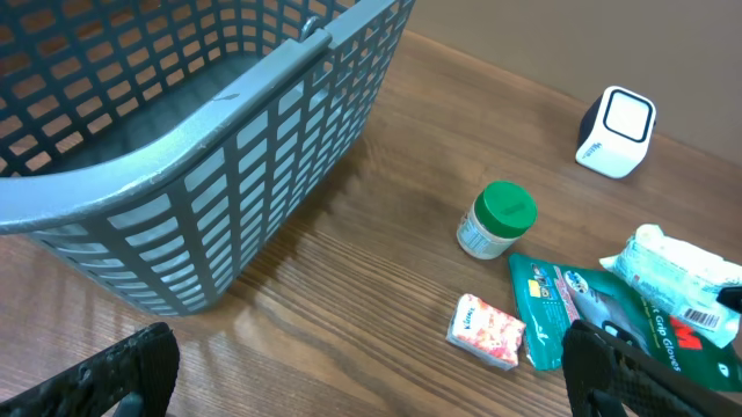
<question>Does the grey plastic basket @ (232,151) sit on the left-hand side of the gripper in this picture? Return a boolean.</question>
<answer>true</answer>
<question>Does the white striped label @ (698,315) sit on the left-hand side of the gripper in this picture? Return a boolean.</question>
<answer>false</answer>
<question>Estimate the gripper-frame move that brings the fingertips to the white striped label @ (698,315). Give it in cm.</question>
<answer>right 33.2; down 19.1; forward 22.2</answer>
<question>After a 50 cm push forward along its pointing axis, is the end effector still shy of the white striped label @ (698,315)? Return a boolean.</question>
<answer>false</answer>
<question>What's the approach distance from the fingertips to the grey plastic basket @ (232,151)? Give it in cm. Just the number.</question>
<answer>11.3</answer>
